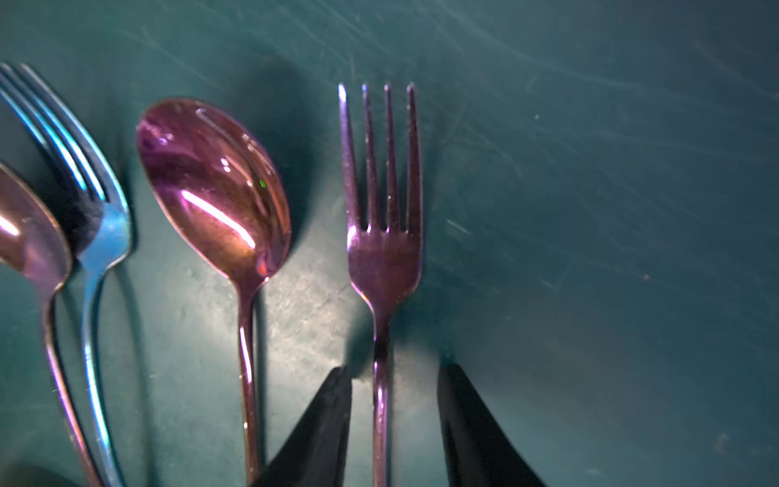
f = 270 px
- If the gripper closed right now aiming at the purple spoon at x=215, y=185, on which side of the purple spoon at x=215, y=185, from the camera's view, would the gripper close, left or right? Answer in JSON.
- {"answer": "right"}
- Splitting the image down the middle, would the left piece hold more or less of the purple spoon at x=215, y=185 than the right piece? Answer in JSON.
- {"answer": "more"}
